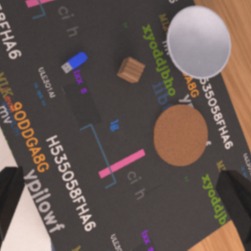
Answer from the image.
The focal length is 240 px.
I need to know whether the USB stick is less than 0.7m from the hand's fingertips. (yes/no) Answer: Yes
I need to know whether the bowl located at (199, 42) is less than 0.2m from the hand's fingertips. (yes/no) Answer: No
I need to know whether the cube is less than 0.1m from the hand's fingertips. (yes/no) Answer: No
